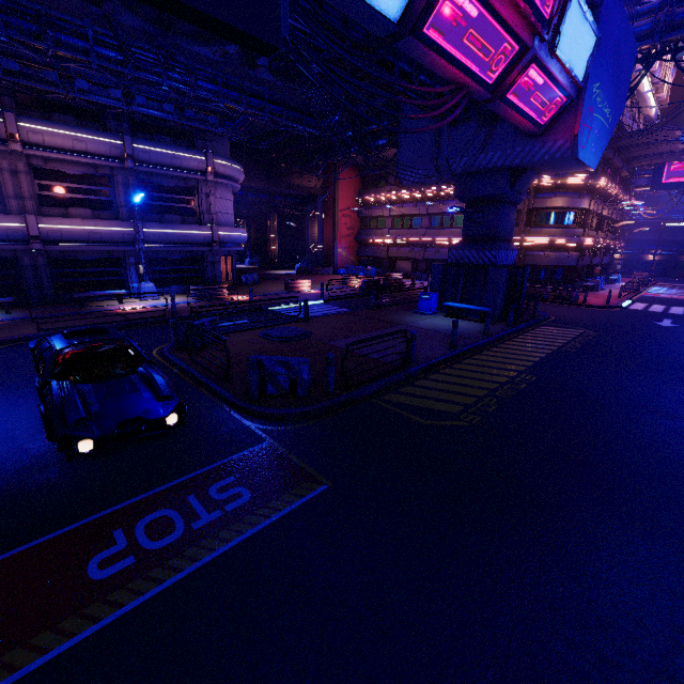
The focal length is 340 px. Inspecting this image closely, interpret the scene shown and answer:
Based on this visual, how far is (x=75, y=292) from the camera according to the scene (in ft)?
67.0

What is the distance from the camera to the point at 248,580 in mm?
4070

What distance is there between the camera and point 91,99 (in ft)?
53.9

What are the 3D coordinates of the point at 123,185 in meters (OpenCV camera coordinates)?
(-13.22, -9.47, 20.69)

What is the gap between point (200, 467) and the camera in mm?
6078

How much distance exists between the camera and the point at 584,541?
4738 millimetres

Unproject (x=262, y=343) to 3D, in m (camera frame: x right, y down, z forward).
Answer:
(-3.00, 0.06, 12.90)

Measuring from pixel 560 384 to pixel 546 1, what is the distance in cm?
1065

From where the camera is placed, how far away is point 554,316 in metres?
20.3

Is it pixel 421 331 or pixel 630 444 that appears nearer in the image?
pixel 630 444

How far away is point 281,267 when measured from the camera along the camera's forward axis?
49.6 meters

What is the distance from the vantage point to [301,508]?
5207 mm

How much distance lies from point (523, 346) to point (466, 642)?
12.5 m

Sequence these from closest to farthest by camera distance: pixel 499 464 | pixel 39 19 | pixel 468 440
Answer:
pixel 499 464
pixel 468 440
pixel 39 19

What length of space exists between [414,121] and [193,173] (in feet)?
47.5

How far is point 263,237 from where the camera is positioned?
171ft

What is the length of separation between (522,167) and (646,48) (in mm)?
10864

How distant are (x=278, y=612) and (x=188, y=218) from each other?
25247 millimetres

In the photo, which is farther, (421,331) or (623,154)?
(623,154)

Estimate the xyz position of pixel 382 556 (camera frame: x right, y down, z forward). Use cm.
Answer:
(52, 278, 443)

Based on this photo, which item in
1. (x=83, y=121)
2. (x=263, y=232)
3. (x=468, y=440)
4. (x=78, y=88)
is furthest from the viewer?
(x=263, y=232)

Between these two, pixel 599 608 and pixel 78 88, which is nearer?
pixel 599 608

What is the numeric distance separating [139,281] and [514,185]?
22.9 m
